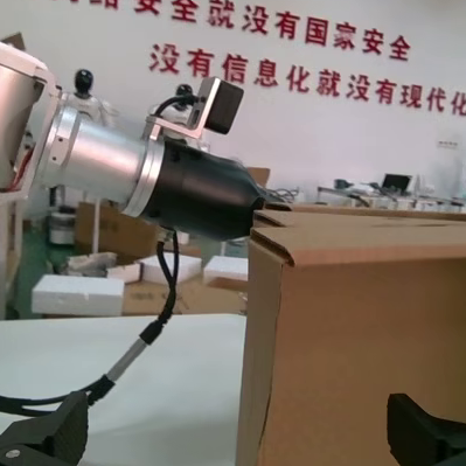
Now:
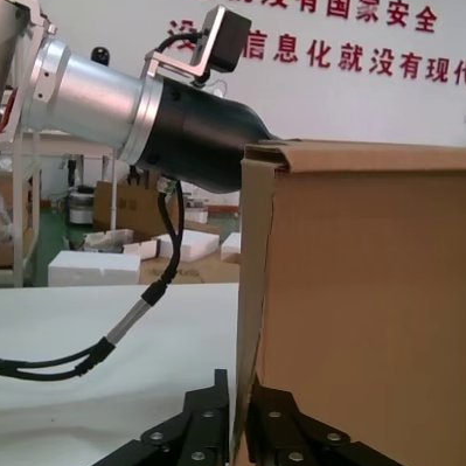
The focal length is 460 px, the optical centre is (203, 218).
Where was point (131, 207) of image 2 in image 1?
[113, 228]
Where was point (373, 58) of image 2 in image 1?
[350, 84]
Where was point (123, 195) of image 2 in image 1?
[104, 216]
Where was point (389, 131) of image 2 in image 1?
[366, 154]
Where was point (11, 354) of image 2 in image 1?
[11, 390]
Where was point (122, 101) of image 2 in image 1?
[127, 162]
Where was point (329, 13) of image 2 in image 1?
[308, 40]
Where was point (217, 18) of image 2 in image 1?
[213, 88]
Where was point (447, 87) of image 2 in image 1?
[421, 112]
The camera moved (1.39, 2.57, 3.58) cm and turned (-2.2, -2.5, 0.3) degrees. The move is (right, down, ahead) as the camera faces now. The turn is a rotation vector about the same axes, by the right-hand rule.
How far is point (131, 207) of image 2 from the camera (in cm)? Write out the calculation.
Match in image 1: (113, 228)
Lens distortion: small
Without the rotation = (113, 228) rotated by (2.2, 2.5, -0.3) degrees = (134, 211)
Parallax in y = 211 - 207 = 4 px, too small to triangulate
Depth ≈ 286.5 cm
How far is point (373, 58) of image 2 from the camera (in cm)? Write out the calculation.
Match in image 1: (350, 84)
Lens distortion: small
Without the rotation = (350, 84) rotated by (2.2, 2.5, -0.3) degrees = (374, 62)
Parallax in y = 62 - 58 = 4 px, too small to triangulate
Depth ≈ 483.0 cm
